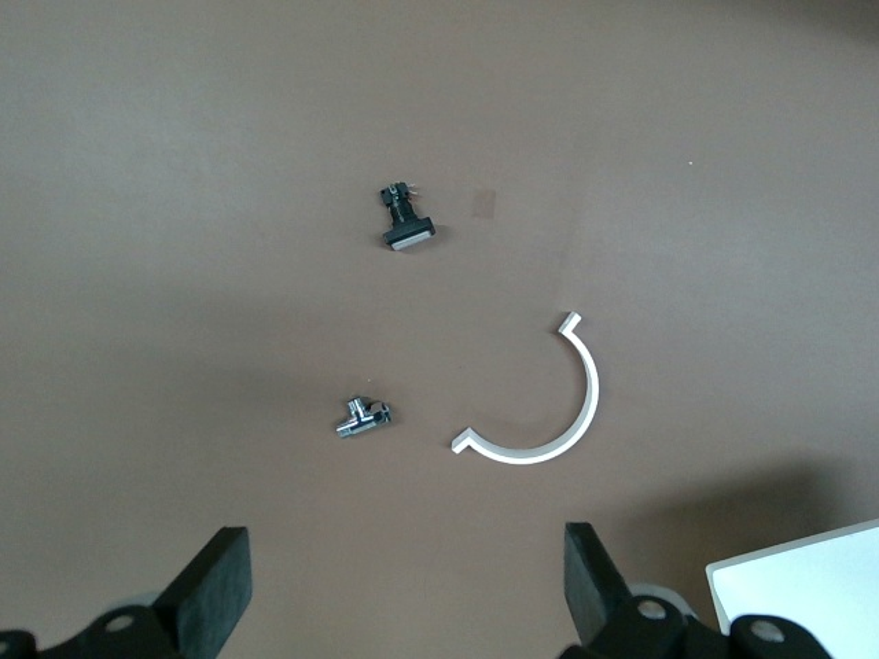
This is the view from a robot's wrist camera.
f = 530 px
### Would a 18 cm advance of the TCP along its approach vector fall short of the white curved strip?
yes

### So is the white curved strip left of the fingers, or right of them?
right

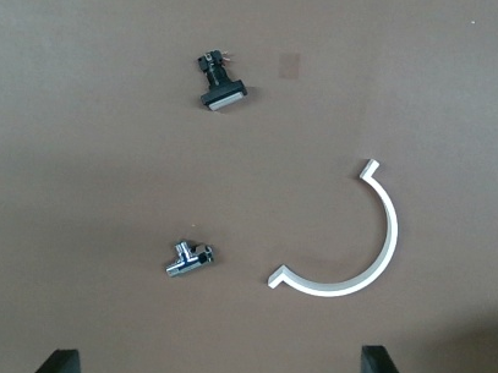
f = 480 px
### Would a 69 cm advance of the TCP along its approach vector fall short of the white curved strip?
no

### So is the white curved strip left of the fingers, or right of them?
right

